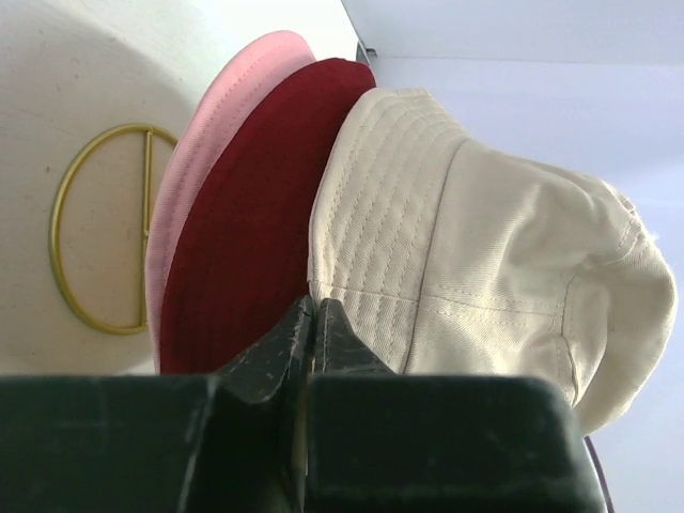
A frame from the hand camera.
The nearer to the camera, of pixel (617, 473) and pixel (123, 47), is pixel (123, 47).
The distance between the lens and pixel (127, 55) is 25.7cm.
Along the camera's viewing axis, pixel (399, 198) is 16.6cm out.
The distance separating pixel (283, 135) and pixel (399, 198) is roughly 5.3cm.
Along the camera's viewing axis, pixel (283, 135) is 16.8cm out.
From where the picture was taken, pixel (340, 18) is about 62.3cm away.
